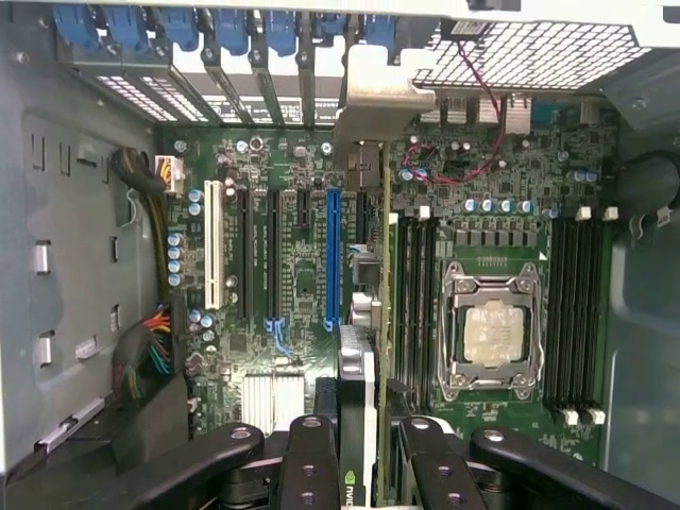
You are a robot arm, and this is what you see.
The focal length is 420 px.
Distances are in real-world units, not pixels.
1. What's the as-the-crow-flies distance from point column 459, row 204 to point column 550, row 169? Round it.
around 7 cm
2. At which pixel can you see the green motherboard, and how far away, in centimeters?
column 298, row 287, 30 cm
3. Is a silver bracket in the frame? Yes or no?
yes
4. Where in the image do you see the processor socket, and how far from the camera (in centimeters)?
column 490, row 324, 30 cm
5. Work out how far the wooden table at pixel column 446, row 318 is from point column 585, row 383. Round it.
This photo doesn't show any wooden table.
